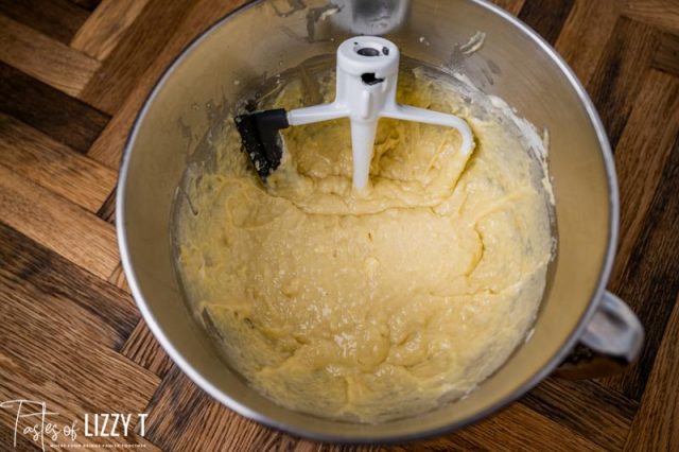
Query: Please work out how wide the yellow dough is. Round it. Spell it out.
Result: Twenty centimetres.
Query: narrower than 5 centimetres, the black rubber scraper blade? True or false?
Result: True.
